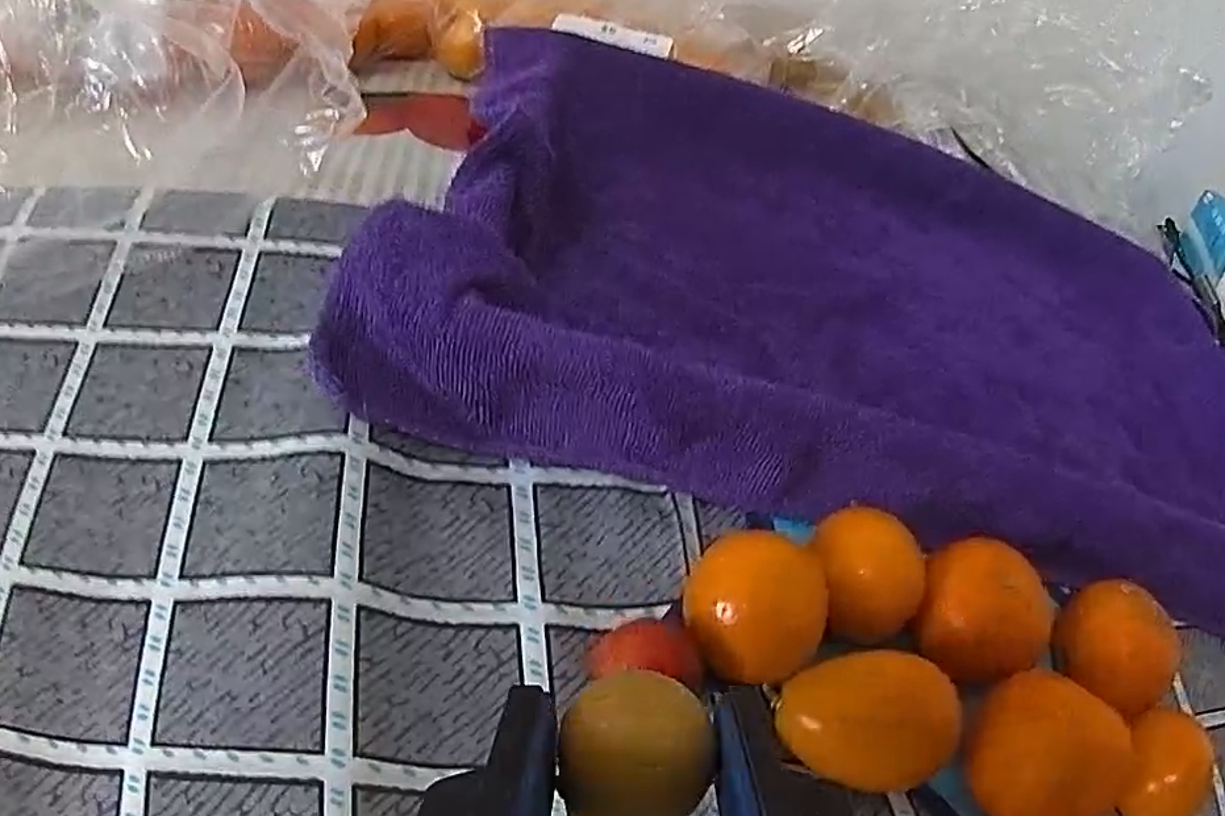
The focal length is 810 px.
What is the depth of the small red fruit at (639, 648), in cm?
16.5
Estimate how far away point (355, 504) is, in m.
0.176
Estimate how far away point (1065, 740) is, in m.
0.157
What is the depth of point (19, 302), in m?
0.183
